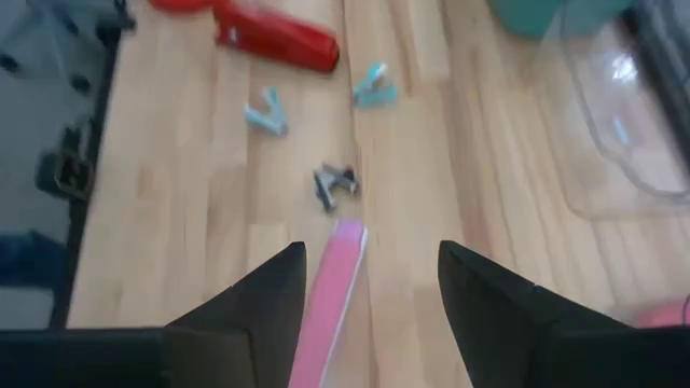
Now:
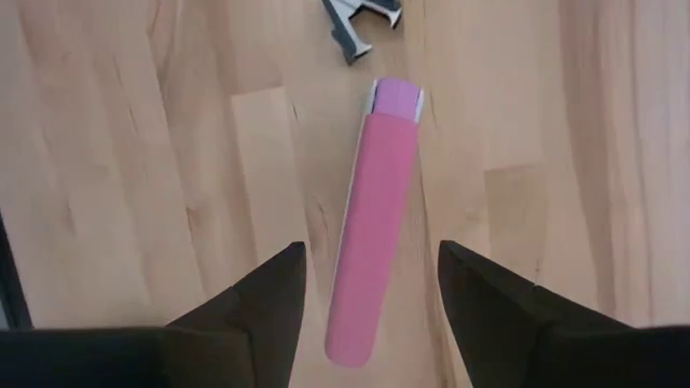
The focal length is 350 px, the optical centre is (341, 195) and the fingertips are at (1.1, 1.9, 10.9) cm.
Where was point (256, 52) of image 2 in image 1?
[271, 200]
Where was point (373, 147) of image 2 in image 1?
[331, 255]
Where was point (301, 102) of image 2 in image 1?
[293, 231]
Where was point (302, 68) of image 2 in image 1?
[297, 212]
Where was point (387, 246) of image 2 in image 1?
[333, 324]
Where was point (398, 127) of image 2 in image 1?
[348, 245]
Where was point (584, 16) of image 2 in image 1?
[471, 197]
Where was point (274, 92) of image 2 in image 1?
[278, 225]
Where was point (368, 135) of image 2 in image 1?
[329, 248]
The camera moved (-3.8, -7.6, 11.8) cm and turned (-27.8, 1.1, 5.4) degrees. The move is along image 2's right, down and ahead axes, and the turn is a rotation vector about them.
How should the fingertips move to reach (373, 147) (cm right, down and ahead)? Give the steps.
Match in image 1: (331, 255)
Lens distortion: small
With the camera's turn undone = (331, 255) rotated by (27.8, -1.1, -5.4) degrees = (321, 82)
Shift in y = 82 − 147 = -65 px
Pixels from centre = 82 − 195 = -113 px
Depth = (focal length × move down − pixels from centre × move ahead) ÷ shift = (350 × (-7.6) − (-113) × 11.8) ÷ (-65) = (-2660 − (-1333.4)) ÷ (-65) = -1326.6 ÷ (-65) = 20.4 cm
Right of the camera = (x − centre x) × depth ÷ focal length = (373 − 341) × 20.4 ÷ 350 = 1.9 cm
Down from the camera = (y − centre y) × depth ÷ focal length = (147 − 195) × 20.4 ÷ 350 = -2.8 cm
From the fingertips = (right, down, depth) − fingertips = (1.9, -2.8, 20.4) − (1.1, 1.9, 10.9) = (0.8, -4.7, 9.5) cm
Would closing now pinch that exact spot? no
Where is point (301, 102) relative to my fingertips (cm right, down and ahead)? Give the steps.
Match in image 1: (293, 231)
Lens distortion: small
With the camera's turn undone = (293, 231) rotated by (27.8, -1.1, -5.4) degrees = (278, 60)
Shift in y = 60 − 102 = -42 px
Pixels from centre = 60 − 195 = -135 px
Depth = (focal length × move down − pixels from centre × move ahead) ÷ shift = (350 × (-7.6) − (-135) × 11.8) ÷ (-42) = (-2660 − (-1593)) ÷ (-42) = -1067 ÷ (-42) = 25.4 cm
Right of the camera = (x − centre x) × depth ÷ focal length = (301 − 341) × 25.4 ÷ 350 = -2.9 cm
Down from the camera = (y − centre y) × depth ÷ focal length = (102 − 195) × 25.4 ÷ 350 = -6.7 cm
From the fingertips = (right, down, depth) − fingertips = (-2.9, -6.7, 25.4) − (1.1, 1.9, 10.9) = (-4.0, -8.6, 14.5) cm
Would closing now pinch that exact spot? no
